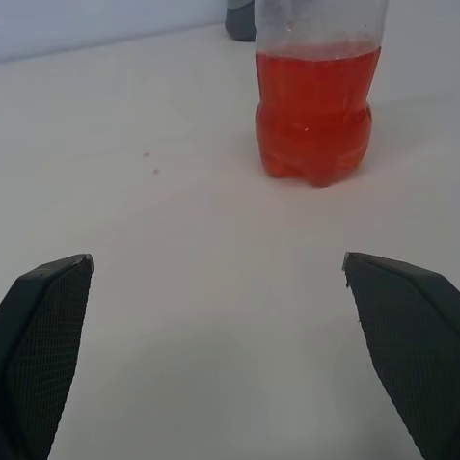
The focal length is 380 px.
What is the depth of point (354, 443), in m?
0.10
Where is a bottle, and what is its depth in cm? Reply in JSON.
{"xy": [318, 45], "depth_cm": 17.4}
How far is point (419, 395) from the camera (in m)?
0.07
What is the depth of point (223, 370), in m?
0.13
